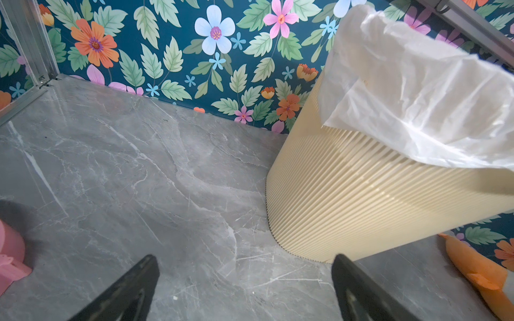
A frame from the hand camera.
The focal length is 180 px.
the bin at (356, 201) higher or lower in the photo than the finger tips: higher
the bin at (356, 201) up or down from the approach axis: down
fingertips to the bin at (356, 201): 16.6 cm
